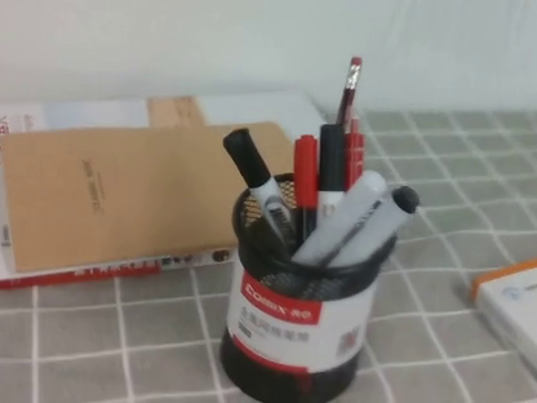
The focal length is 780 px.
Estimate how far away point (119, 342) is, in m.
0.469
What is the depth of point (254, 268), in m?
0.418
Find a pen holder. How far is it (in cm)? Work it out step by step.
Pixel: (298, 318)
Edges: (231, 289), (364, 329)
Apparent size = sqrt((364 - 231)**2 + (329 - 289)**2) = 139 px
Actual size ~ 7.9 cm
Distance from the camera = focal length * actual size / apparent size = 780 * 7.9 / 139 = 44.3 cm
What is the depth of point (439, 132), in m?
0.772
